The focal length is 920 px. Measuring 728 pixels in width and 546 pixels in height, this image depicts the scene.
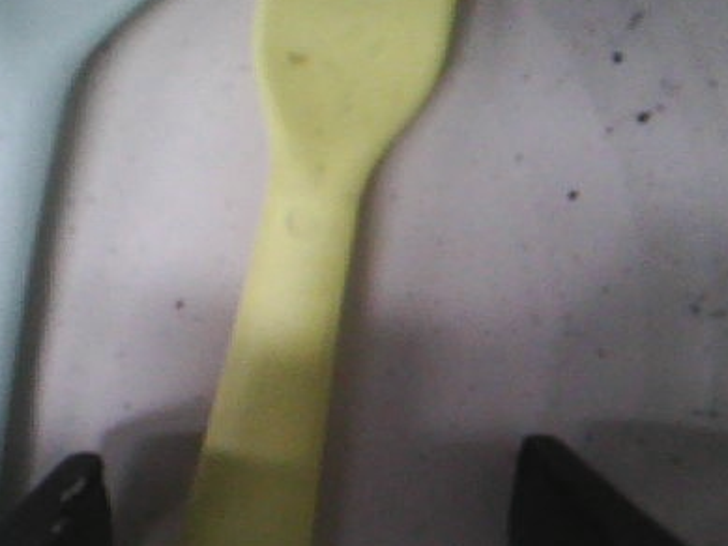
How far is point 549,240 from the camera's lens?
121 mm

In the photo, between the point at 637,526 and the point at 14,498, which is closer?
the point at 637,526

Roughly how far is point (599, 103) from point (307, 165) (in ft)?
0.12

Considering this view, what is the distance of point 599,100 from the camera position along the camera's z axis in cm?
11.9

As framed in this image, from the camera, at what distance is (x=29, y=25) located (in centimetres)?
11.1

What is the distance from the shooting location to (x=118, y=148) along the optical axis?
4.65 inches

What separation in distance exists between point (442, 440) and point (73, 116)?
64 millimetres

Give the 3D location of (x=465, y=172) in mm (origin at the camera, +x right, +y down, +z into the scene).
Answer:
(13, -13, 120)

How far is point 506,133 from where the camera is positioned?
0.392ft

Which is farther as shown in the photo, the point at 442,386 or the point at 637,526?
the point at 442,386

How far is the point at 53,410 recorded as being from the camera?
12.1cm

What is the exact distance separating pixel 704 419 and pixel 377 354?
4.1cm

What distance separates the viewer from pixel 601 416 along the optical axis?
121 mm

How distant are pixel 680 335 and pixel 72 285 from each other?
0.08m

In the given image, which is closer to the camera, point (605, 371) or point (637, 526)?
point (637, 526)

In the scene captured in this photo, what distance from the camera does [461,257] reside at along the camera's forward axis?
12.1 cm

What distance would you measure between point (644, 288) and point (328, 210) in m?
0.04

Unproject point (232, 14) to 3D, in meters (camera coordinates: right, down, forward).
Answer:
(-0.017, -0.033, 0.118)

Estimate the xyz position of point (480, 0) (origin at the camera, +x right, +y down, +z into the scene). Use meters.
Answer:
(0.015, -0.034, 0.118)

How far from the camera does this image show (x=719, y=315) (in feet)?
0.39
